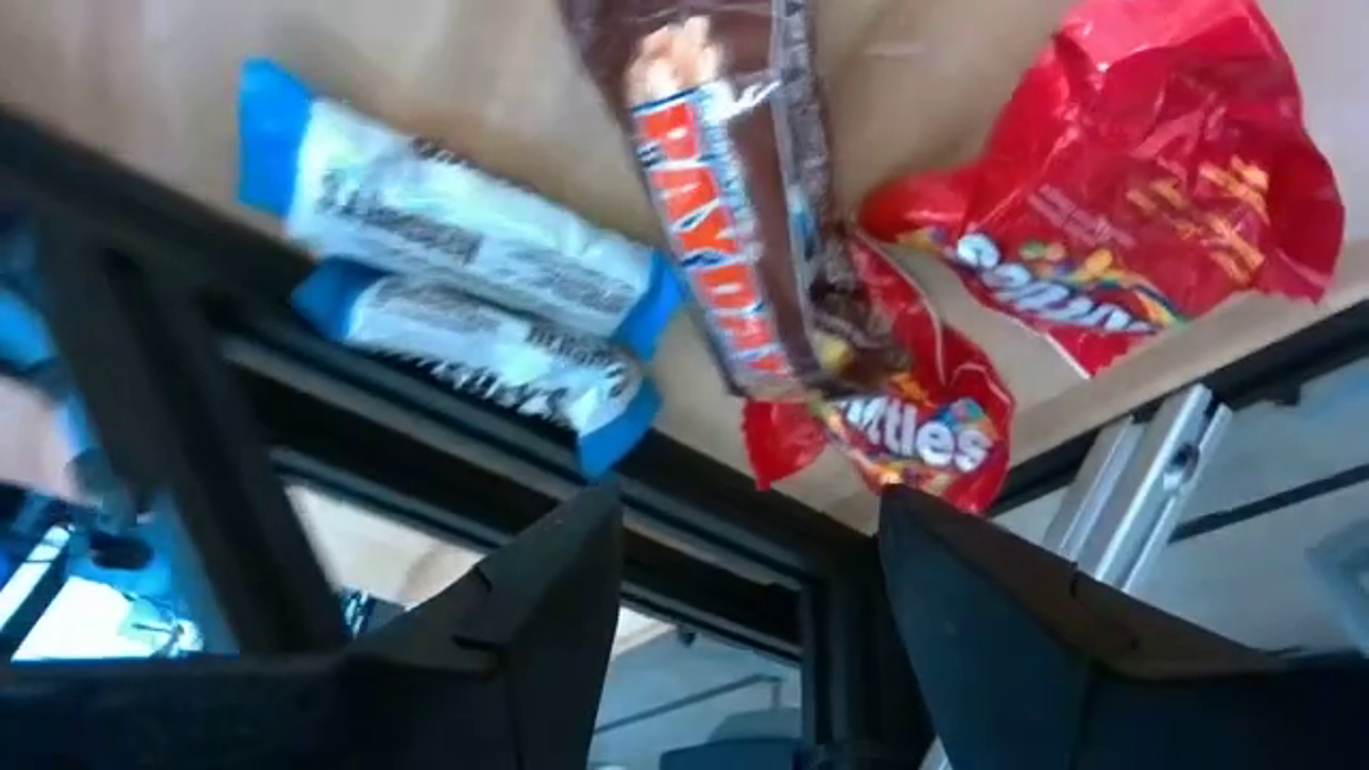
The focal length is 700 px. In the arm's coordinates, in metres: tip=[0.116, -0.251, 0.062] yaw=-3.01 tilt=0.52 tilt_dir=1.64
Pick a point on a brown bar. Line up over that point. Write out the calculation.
Brown bar: at (728, 236)
Going straight down, the gripper lands at: (750, 344)
Offset right in the picture ≈ -0.005 m
Offset up in the picture ≈ 0.022 m
Picture right, in the arm's axes = (cos(yaw), sin(yaw)) = (cos(-3.01), sin(-3.01)) = (-0.991, -0.131)
Picture up, in the arm's axes = (-sin(yaw), cos(yaw)) = (0.131, -0.991)
Move = offset right × picture right + offset up × picture up = -0.005 × (-0.991, -0.131) + 0.022 × (0.131, -0.991) = (0.008, -0.021) m
Target = tip + move = (0.116, -0.251) + (0.008, -0.021) = (0.124, -0.272) m
Length of the move = √(0.008² + (-0.021)²) = 0.022 m
Lined up to begin with (within 0.02 m)? 0.022 ≥ 0.02, so no
